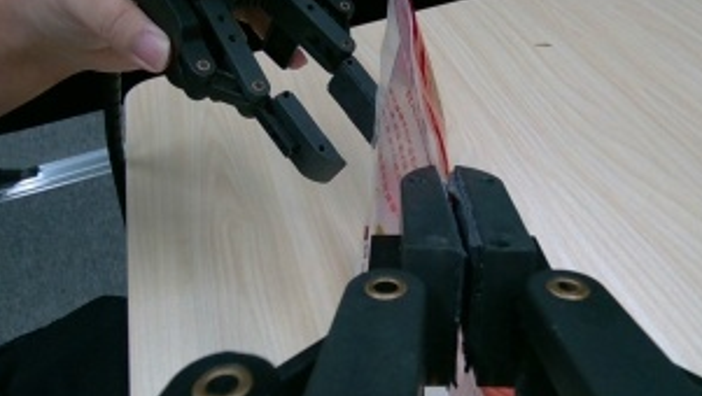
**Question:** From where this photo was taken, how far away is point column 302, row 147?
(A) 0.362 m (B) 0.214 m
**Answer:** (B) 0.214 m

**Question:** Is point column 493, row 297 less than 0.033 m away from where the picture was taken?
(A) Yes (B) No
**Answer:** (B) No

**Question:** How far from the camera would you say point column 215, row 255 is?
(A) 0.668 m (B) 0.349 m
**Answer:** (B) 0.349 m

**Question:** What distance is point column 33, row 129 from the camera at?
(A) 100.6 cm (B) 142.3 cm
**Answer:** (B) 142.3 cm

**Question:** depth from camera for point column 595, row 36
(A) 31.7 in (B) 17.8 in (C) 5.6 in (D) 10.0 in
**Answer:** (B) 17.8 in

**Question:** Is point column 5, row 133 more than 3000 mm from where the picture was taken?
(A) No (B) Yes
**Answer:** (A) No

